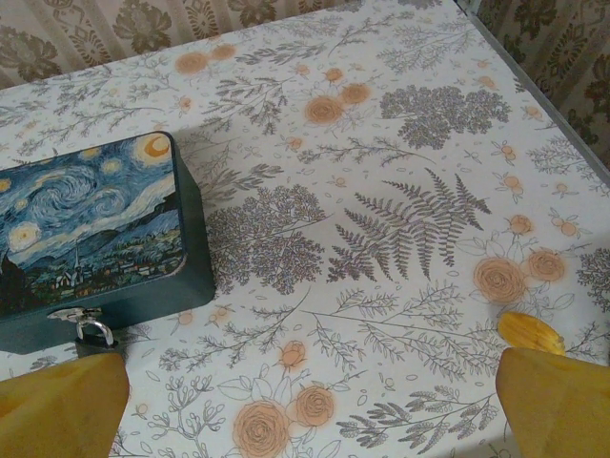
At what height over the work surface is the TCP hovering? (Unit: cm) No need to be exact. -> 19 cm.
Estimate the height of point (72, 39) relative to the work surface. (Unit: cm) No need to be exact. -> 3 cm.
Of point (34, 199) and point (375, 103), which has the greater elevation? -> Point (34, 199).
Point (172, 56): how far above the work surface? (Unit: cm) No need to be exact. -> 0 cm.
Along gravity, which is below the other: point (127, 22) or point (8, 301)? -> Point (127, 22).
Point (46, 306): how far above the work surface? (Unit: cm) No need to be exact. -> 7 cm.
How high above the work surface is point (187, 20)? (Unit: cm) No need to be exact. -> 2 cm.
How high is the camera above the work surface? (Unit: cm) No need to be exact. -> 29 cm.
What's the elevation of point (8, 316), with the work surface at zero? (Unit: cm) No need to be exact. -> 7 cm.
